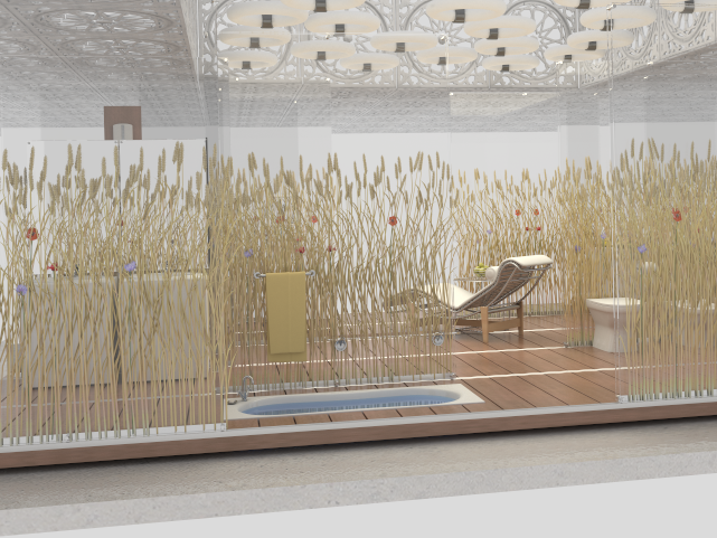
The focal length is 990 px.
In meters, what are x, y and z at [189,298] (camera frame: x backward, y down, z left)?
(-5.99, 0.17, 0.99)

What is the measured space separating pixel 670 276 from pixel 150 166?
3.36 metres

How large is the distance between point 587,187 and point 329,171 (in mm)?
2780

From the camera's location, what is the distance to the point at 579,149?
8835mm

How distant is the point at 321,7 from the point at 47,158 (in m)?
3.27

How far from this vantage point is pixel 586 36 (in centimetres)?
1007

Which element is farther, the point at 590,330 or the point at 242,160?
the point at 590,330

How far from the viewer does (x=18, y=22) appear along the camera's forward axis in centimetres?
577

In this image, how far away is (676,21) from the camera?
6.29m

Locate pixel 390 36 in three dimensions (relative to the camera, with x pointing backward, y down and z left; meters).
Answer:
(-7.30, -1.73, -0.24)

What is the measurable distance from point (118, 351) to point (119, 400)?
0.29 m

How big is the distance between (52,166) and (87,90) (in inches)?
19.0

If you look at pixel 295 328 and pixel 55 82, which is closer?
pixel 55 82

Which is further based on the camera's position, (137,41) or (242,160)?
(242,160)

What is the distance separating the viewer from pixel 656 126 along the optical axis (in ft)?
20.7

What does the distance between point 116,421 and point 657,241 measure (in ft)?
11.6

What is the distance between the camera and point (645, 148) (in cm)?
631

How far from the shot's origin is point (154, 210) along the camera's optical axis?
5931 mm

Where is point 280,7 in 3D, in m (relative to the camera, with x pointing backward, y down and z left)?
(-8.48, -2.25, 0.67)

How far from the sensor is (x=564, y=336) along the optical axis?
29.5 feet

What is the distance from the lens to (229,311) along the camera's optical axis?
7268 millimetres

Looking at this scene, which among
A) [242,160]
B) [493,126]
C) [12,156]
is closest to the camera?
[12,156]

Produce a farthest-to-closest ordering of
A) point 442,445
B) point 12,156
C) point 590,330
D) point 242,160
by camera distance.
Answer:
point 590,330, point 242,160, point 442,445, point 12,156
